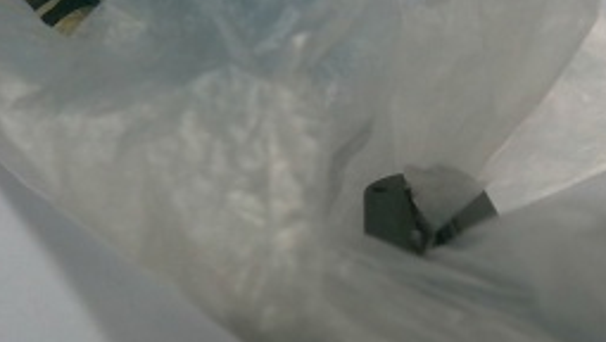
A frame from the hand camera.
### Of the point at x=419, y=260 and the point at x=514, y=155, which has the smaller depth?
The point at x=419, y=260.

### Estimate how far from the lens the point at x=550, y=46 is. I need it in cm.
13.8 cm.

### Need depth of the point at x=481, y=93 from the camera. I need it in cm.
13.0 cm.

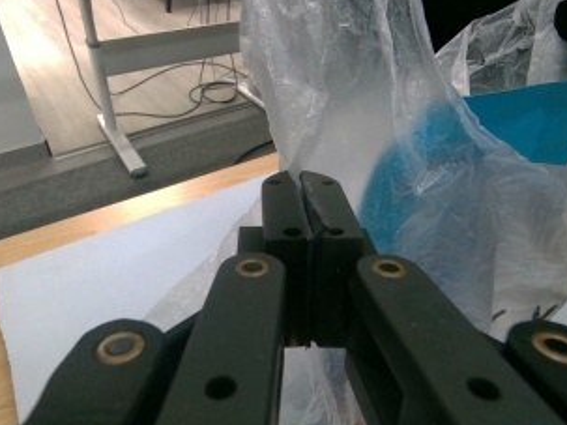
### Of the point at x=29, y=175 and the point at x=152, y=141, which has the smaller depth?
The point at x=29, y=175.

### Estimate how far from the lens the point at x=210, y=309 is. I need it in cm.
6.5 cm.

### Need depth of the point at x=388, y=309 from the camera. I need it in cm.
6.5 cm.

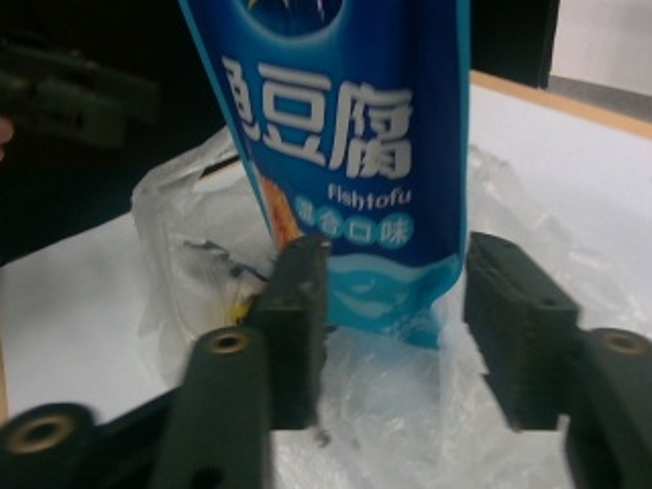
### Of the point at x=184, y=210 and the point at x=620, y=300, which has the smaller depth?
The point at x=620, y=300.

### Estimate how far from the lens the point at x=129, y=180 is. I need it in cm.
117.6 cm.

### Need depth of the point at x=379, y=339 from the camera. I need it in cm.
25.5 cm.

